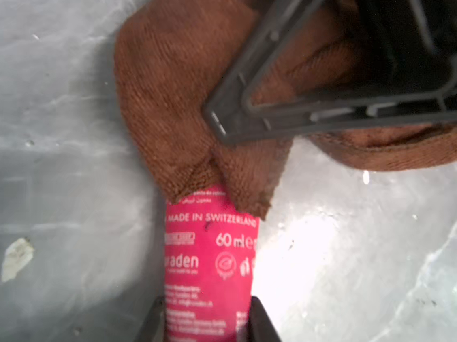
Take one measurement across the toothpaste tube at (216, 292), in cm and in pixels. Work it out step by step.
Physical span: about 2.8 cm
Endpoints: (165, 291), (251, 293)
Span in pixels = sqrt((251 - 165)^2 + (293 - 291)^2) = 86 px
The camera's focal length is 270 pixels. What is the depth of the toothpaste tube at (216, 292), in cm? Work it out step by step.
Distance from the camera = focal length * physical span / span in pixels = 270 * 2.8 / 86 = 8.8 cm
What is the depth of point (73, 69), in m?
0.11
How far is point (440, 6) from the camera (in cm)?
6.8
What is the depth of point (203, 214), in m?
0.09
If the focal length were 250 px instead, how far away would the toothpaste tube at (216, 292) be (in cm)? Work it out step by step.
Distance from the camera = focal length * physical span / span in pixels = 250 * 2.8 / 86 = 8.1 cm
